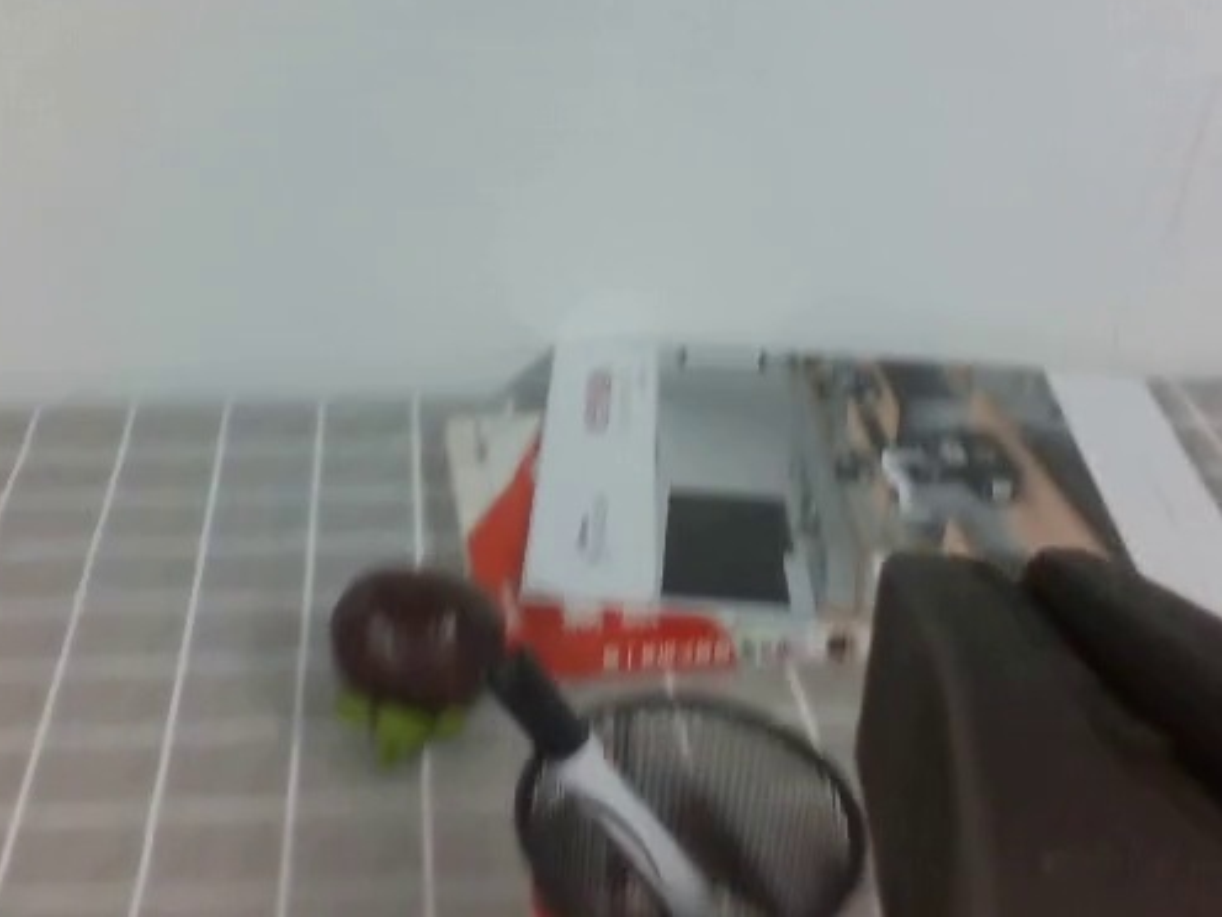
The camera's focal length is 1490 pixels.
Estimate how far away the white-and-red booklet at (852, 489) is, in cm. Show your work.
Actual span ≈ 31.7 cm
Opposite edges: (459, 517), (1197, 466)
Apparent span = √((1197 - 459)² + (517 - 466)²) = 740 px
Depth = focal length × actual span / apparent span = 1490 × 31.7 / 740 = 63.8 cm
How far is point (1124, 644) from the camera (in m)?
0.097
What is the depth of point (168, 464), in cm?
71.1
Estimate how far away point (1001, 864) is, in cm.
6.7
